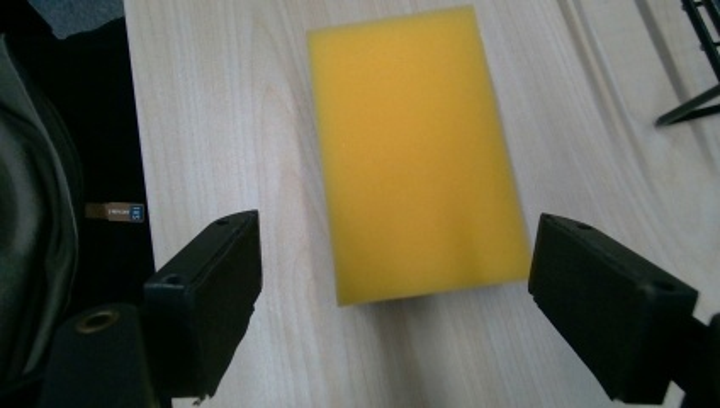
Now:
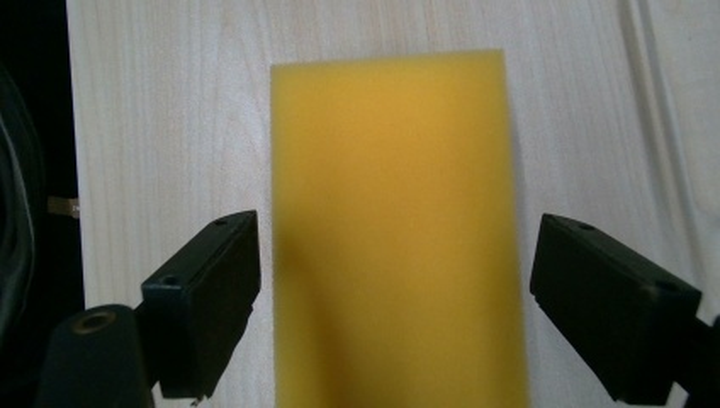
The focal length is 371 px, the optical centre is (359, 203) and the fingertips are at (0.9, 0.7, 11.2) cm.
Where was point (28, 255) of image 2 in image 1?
[72, 252]
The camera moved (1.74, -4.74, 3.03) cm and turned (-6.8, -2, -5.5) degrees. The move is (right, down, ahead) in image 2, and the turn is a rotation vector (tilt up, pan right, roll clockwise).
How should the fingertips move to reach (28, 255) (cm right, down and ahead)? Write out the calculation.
Same point in image 1: (72, 252)
Lens distortion: small
Without the rotation = (72, 252) rotated by (6.8, 2, 5.5) degrees = (92, 181)
Shift in y = 181 - 255 = -74 px
Pixels from centre = 181 - 203 = -22 px
Depth = (focal length × move down - pixels from centre × move ahead) / shift = (371 × (-4.74) - (-22) × 3.03) / (-74) = (-1758.54 - (-66.66)) / (-74) = -1691.88 / (-74) = 22.9 cm
Right of the camera ≈ -20.7 cm
Down from the camera ≈ 3.2 cm
From the fingertips = (right, down, depth) - fingertips = (-20.7, 3.2, 22.9) - (0.9, 0.7, 11.2) = (-21.6, 2.5, 11.7) cm
Between the fingers? no
